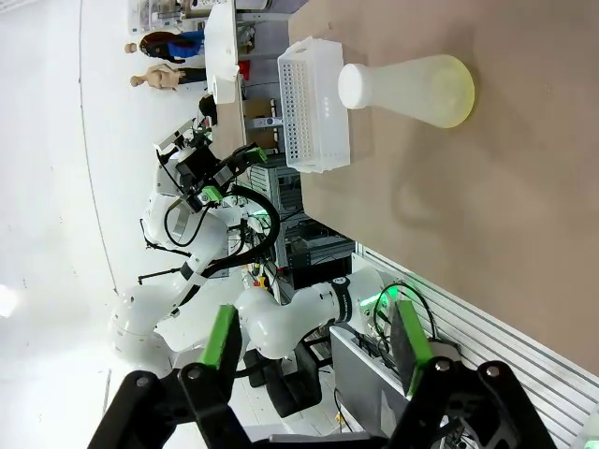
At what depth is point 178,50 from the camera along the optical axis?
3630mm

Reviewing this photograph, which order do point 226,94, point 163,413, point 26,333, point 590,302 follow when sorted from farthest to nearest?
point 26,333
point 226,94
point 590,302
point 163,413

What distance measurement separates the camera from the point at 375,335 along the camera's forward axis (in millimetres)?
919

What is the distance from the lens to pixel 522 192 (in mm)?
346

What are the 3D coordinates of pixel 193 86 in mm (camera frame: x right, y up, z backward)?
(-1446, 1950, -4127)

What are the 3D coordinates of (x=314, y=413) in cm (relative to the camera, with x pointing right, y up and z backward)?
(9.8, -128.7, -216.6)

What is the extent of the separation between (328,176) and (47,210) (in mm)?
4526

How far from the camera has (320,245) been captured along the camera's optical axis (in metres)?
2.147

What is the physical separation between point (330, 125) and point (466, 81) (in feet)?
1.115

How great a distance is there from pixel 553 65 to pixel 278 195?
163.5 cm

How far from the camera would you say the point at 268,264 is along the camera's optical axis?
6.621 ft

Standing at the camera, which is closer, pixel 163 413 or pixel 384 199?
pixel 163 413

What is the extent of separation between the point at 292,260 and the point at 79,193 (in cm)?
348.3

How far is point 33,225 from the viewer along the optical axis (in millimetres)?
3640

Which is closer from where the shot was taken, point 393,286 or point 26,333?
point 393,286

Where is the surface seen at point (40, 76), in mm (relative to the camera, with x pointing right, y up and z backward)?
(-3505, 2095, -3251)

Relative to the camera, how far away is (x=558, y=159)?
11.42 inches

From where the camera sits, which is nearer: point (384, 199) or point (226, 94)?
point (384, 199)

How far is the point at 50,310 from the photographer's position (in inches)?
153.88

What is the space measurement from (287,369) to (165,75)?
3.654 m

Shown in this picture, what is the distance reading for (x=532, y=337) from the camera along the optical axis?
352 millimetres

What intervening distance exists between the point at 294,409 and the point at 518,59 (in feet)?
7.605

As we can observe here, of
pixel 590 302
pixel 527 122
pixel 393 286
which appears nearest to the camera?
pixel 590 302
